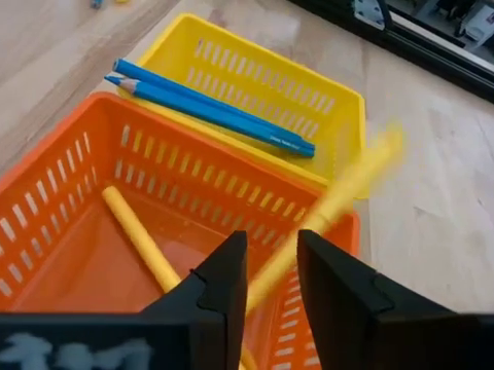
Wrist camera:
Prompt: Relative to the hand, does the orange tray at <33, 206> fall on the left or right?
Response: The answer is left.

Prompt: Can you tell me the distance from the gripper's fingers to the yellow tray at <248, 71>?
Response: 18.4 cm from the fingertips.

Prompt: Please estimate how far the orange tray at <33, 206> lies ahead of the gripper tips along its pointing axis.
Response: Estimated 3.3 cm.

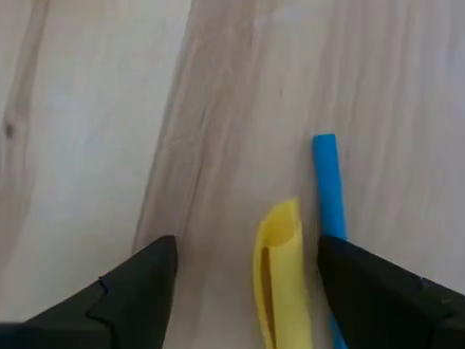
Prompt: Relative to the hand, does the blue stick at <331, 228> fall on the left or right?
Response: The answer is right.

Prompt: Can you tell me the distance from the gripper's fingers to the yellow stick at <281, 286>?
Response: 1.4 cm from the fingertips.

Prompt: Please estimate how far the blue stick at <331, 228> lies ahead of the gripper tips along its pointing axis.
Response: Estimated 0.8 cm.

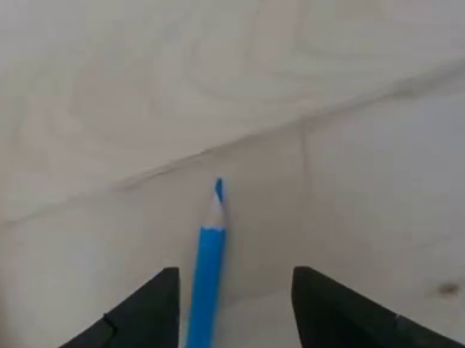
Prompt: Can you tell me the distance from the gripper's fingers to the blue pencil at <207, 313>?
Response: 2.0 cm from the fingertips.

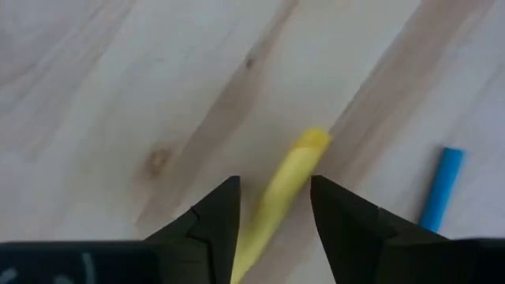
Prompt: Can you tell me the distance from the gripper's fingers to the blue pen?
Response: 8.2 cm from the fingertips.

